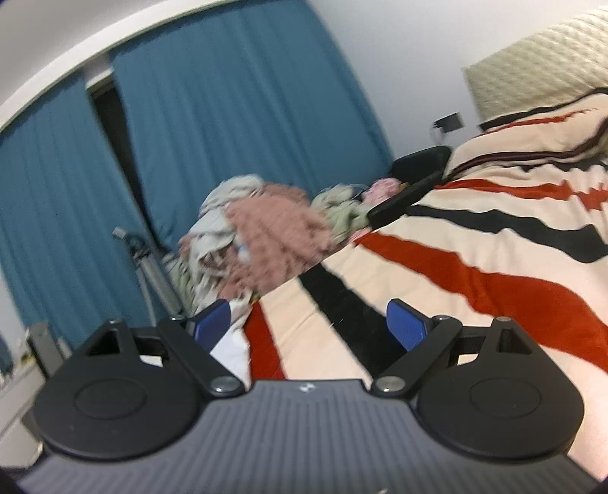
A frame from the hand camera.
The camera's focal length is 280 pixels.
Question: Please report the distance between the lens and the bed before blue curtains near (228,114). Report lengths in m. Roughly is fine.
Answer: Approximately 1.7 m

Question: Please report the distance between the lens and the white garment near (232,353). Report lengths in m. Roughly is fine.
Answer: Approximately 0.5 m

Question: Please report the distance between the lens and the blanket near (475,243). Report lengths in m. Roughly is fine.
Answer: Approximately 0.5 m

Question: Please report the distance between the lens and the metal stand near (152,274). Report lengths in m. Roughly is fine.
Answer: Approximately 1.3 m

